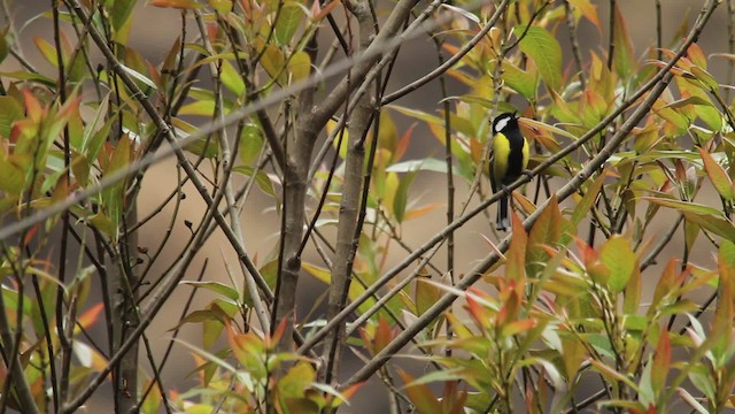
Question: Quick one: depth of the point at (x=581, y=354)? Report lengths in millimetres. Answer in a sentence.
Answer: Seen from the camera, the point at (x=581, y=354) lies at a depth of 977 mm.

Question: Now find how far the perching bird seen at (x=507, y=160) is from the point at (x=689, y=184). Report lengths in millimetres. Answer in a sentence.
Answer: The Euclidean distance from the point at (x=689, y=184) to the perching bird seen at (x=507, y=160) measures 532 mm.

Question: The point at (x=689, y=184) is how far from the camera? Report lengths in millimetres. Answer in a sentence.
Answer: From the lens, the point at (x=689, y=184) is about 1128 mm away.

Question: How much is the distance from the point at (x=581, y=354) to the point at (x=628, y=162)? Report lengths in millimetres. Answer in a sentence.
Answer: Measured point to point, the point at (x=581, y=354) and the point at (x=628, y=162) are 199 mm apart.

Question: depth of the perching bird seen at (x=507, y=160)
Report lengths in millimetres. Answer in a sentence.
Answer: Measured from the camera, the perching bird seen at (x=507, y=160) is 1652 mm away.

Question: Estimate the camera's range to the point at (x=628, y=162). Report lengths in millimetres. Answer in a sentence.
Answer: Relative to the camera, the point at (x=628, y=162) sits at a depth of 1122 mm.

